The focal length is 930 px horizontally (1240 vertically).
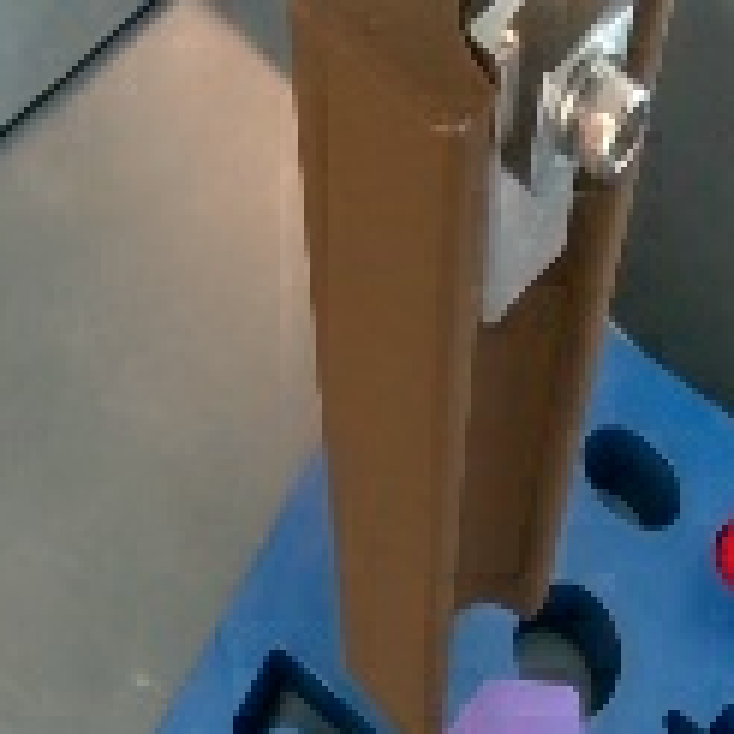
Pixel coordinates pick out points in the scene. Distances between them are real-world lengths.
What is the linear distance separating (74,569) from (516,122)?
36.9cm

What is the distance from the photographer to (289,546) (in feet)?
1.268

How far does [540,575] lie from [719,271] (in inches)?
10.76

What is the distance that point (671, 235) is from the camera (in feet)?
1.465

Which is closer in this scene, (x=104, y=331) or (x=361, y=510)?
(x=361, y=510)

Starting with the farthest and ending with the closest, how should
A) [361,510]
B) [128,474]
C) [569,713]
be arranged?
[128,474], [569,713], [361,510]

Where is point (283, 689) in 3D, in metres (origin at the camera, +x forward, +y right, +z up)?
(0.404, -0.036, -0.105)

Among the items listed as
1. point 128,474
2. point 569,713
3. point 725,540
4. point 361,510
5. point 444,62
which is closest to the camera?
point 444,62

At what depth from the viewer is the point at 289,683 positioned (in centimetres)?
39.6

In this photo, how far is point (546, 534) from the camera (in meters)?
0.196

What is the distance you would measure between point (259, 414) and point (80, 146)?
0.531 feet

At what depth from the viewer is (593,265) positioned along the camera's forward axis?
0.151 metres

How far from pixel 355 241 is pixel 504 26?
0.029 m

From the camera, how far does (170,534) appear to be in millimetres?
441

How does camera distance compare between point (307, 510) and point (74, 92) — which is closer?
point (307, 510)

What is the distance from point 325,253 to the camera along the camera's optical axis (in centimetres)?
13.0

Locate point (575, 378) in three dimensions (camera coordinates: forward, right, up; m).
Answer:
(0.167, 0.038, -0.002)

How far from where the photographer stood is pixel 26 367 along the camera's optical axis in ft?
1.547

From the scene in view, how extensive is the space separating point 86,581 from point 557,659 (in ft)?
0.711

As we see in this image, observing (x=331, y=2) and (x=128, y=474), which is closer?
(x=331, y=2)

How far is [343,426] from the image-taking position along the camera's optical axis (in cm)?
15.2

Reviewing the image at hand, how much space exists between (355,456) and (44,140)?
420 mm

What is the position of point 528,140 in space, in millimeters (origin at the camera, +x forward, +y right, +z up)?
(112, 20, 21)
